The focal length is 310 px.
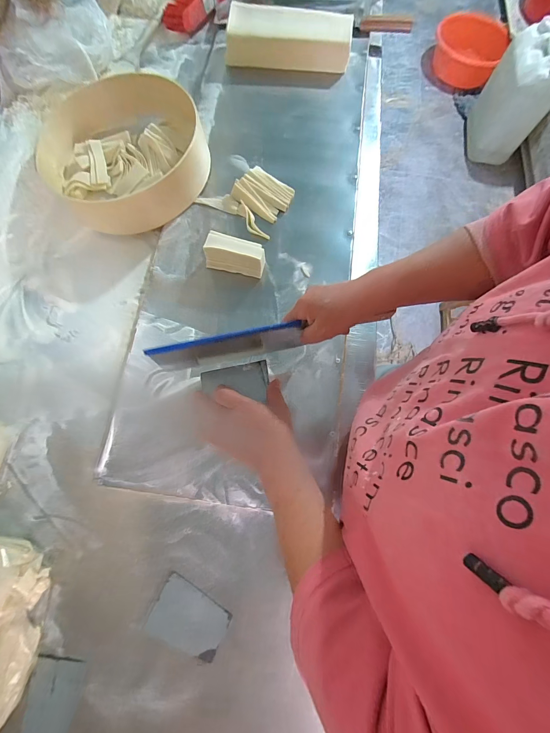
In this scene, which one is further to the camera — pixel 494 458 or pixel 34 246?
pixel 34 246

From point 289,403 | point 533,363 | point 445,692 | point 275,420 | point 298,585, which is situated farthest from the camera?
point 289,403

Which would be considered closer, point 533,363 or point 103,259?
point 533,363

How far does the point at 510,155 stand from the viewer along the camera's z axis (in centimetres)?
185.5

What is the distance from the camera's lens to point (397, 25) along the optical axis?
2.478ft

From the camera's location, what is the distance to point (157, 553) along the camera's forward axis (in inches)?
17.59

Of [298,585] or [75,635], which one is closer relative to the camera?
[298,585]

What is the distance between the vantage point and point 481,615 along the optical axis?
5.65 inches

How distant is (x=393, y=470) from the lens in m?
0.231

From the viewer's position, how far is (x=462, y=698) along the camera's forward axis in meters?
0.142

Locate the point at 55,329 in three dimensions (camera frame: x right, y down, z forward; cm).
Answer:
(-38.4, -6.5, 54.2)

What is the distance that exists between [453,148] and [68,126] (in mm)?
2267

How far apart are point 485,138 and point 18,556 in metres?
2.611

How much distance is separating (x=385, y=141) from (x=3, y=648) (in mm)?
2539

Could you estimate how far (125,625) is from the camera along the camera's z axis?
420 mm

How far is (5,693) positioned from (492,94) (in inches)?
107.52

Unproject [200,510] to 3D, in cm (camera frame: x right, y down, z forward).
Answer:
(-11.1, 21.4, 46.2)

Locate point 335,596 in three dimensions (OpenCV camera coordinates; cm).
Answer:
(4.9, 18.8, 25.4)

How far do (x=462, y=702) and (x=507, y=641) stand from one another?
0.130 ft

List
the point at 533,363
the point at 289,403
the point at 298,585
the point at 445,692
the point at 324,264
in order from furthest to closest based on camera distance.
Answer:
the point at 324,264 > the point at 289,403 > the point at 298,585 > the point at 533,363 > the point at 445,692

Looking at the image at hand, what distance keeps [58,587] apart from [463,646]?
20.44 inches

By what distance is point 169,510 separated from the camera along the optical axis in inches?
18.03

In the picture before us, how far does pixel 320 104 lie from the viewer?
2.242 feet
